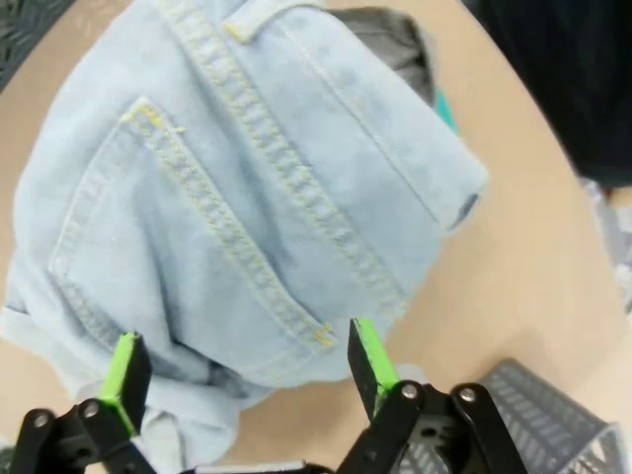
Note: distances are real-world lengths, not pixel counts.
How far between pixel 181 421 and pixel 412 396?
0.457 ft

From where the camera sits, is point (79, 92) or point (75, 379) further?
point (75, 379)

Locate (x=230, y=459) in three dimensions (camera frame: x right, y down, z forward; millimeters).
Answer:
(-72, 181, 259)

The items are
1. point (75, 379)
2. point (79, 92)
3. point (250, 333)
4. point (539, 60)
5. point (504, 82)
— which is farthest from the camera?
point (539, 60)

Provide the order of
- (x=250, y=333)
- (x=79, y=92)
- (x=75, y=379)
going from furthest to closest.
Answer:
1. (x=75, y=379)
2. (x=250, y=333)
3. (x=79, y=92)

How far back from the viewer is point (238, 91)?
0.12m

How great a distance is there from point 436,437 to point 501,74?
0.25 m

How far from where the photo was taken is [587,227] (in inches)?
9.94

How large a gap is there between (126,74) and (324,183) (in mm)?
87

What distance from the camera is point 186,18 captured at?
0.355 feet

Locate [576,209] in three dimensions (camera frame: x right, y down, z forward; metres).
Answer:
(0.222, -0.030, 0.248)

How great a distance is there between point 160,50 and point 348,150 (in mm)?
82

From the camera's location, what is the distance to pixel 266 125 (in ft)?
0.41

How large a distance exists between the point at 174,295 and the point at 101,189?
0.05m

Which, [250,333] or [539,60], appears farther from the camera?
[539,60]

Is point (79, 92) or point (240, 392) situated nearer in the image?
point (79, 92)

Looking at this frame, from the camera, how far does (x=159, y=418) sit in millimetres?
176

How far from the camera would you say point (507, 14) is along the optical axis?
0.27 metres

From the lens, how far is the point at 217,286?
140 millimetres

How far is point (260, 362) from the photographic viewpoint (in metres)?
0.15

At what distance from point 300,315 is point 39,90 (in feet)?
0.81

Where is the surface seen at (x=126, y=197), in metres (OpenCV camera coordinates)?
(-0.072, -0.018, 0.123)

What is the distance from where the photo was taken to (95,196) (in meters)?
0.12
